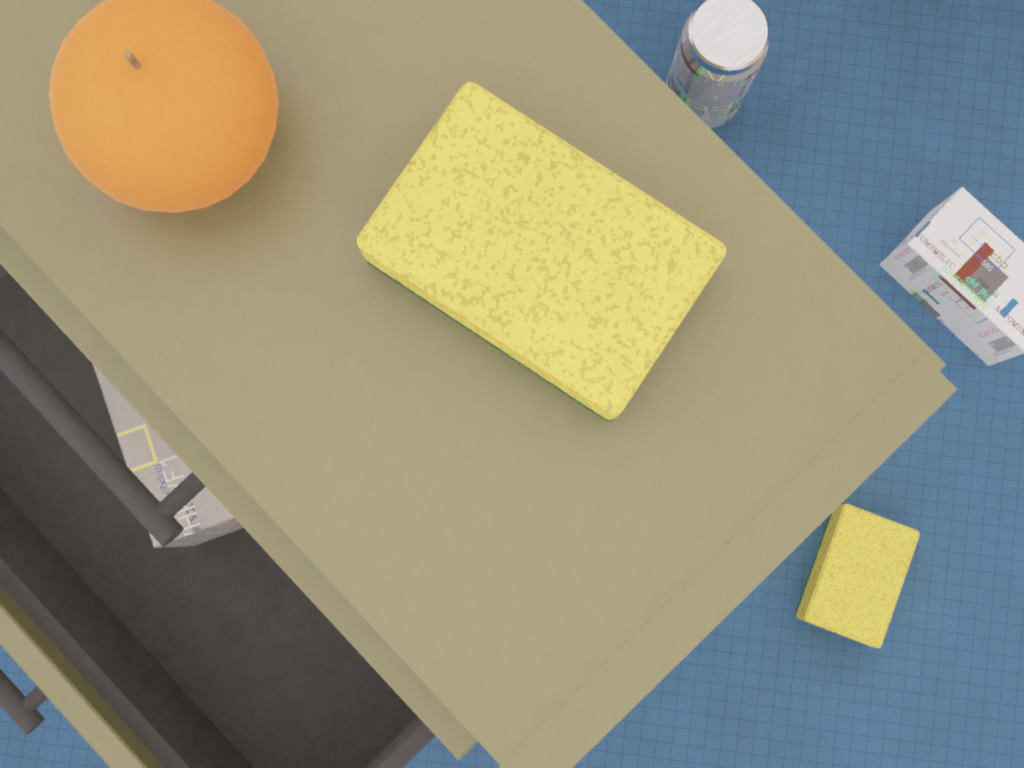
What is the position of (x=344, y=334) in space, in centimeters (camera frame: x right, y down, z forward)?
(-5.8, -1.7, 45.1)

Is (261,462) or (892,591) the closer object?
(261,462)

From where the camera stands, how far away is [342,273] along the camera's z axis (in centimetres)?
45.4

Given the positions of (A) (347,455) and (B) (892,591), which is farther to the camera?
(B) (892,591)

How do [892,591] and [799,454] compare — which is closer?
[799,454]

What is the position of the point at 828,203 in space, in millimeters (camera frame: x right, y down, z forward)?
(268, -153, 1099)

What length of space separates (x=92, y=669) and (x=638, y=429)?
30.2cm

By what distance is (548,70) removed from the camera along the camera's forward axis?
462 mm

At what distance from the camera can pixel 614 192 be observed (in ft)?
1.40

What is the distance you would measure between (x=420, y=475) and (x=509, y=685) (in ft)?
0.25

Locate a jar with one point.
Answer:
[719, 57]

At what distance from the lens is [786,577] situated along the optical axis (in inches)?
41.87

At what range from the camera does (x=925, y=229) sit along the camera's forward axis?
1.01m

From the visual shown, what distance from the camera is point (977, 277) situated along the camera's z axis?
101.0cm

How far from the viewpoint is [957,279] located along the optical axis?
1.01 metres

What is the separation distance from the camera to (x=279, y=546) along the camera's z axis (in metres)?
0.46

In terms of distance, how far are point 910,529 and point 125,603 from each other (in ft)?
2.05

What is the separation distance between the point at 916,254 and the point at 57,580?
0.69 meters
